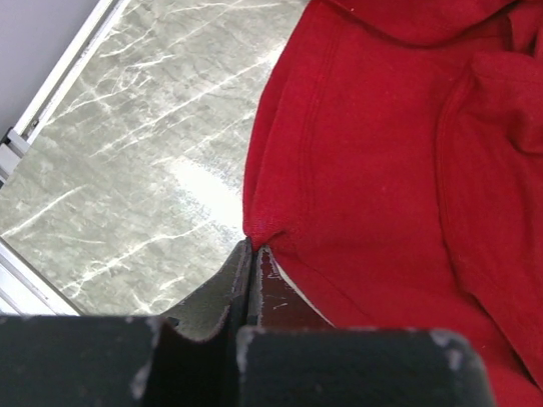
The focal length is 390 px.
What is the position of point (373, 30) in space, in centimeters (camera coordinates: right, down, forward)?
(7.2, -12.3, 27.7)

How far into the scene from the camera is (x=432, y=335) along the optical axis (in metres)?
0.033

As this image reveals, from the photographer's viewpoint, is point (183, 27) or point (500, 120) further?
point (183, 27)

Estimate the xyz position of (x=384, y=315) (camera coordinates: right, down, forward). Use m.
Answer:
(0.084, 0.084, 0.292)

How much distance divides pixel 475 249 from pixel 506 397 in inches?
4.48

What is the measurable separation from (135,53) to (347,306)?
282 millimetres

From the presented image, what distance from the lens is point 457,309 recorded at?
0.980 ft

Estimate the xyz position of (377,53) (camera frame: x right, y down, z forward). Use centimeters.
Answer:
(7.6, -10.8, 28.1)

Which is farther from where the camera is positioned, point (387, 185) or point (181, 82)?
point (181, 82)

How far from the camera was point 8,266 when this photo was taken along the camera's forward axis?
1.298 feet

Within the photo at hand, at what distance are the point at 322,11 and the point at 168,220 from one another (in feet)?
0.721

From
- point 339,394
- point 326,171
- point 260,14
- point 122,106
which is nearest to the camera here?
point 339,394

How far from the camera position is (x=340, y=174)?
284 mm

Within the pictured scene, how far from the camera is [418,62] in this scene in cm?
28.8

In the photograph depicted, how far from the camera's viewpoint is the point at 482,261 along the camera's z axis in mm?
301

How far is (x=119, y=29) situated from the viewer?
0.353 metres

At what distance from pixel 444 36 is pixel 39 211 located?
389 millimetres

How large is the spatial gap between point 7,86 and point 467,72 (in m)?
0.401

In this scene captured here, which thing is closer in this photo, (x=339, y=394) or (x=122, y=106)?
(x=339, y=394)

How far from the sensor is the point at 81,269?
38.5 centimetres

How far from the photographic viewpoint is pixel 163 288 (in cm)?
37.5

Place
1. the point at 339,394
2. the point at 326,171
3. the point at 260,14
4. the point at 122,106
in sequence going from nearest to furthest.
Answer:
the point at 339,394 → the point at 326,171 → the point at 260,14 → the point at 122,106

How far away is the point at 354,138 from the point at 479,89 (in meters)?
0.098
